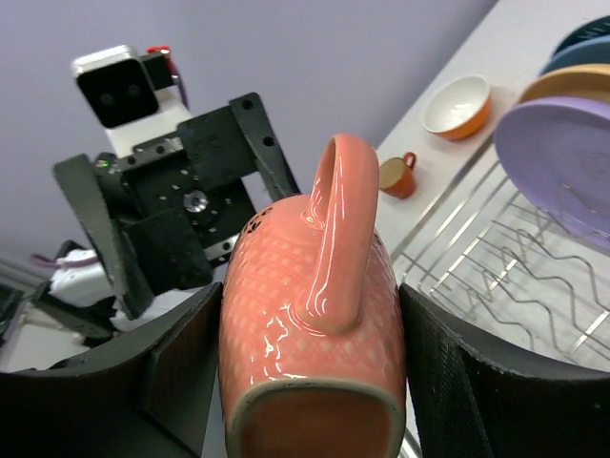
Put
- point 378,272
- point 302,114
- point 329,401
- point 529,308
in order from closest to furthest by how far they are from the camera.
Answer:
1. point 329,401
2. point 378,272
3. point 529,308
4. point 302,114

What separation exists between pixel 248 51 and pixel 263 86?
65 mm

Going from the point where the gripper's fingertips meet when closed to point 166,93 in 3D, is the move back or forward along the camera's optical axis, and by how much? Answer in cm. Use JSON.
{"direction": "forward", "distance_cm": 11.3}

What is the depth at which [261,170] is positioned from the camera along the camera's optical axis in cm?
23.1

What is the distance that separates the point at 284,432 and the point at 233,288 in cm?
4.2

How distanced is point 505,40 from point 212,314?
2.537 feet

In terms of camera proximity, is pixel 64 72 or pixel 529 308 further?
pixel 64 72

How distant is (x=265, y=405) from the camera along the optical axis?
0.087m

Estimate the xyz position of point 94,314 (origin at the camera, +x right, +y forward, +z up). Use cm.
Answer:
(-28.6, 48.7, -10.4)

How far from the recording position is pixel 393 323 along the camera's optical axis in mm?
104

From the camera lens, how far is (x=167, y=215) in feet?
0.784

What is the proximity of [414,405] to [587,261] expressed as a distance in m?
0.395

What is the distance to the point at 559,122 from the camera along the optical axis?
0.338 metres

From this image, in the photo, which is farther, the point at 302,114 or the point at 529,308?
the point at 302,114

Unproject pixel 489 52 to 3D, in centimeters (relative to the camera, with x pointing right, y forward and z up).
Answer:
(33.0, 69.2, 34.1)

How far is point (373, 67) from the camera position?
75.8 centimetres

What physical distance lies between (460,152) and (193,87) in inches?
18.63

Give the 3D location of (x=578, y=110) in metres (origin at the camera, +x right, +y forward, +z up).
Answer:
(0.208, 0.290, 0.098)

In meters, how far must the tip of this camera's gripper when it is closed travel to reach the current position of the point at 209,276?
0.117

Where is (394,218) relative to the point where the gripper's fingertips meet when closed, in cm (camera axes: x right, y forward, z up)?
(14.4, 50.8, 4.7)

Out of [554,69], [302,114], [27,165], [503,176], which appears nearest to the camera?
[554,69]

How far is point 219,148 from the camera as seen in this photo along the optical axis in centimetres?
24.7

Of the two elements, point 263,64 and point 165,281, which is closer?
point 165,281

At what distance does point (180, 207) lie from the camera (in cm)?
24.0

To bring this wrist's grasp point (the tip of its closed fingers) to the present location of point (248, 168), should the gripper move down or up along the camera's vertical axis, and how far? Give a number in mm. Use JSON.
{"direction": "up", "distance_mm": 62}

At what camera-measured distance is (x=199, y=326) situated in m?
0.113

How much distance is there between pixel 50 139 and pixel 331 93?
0.505 metres
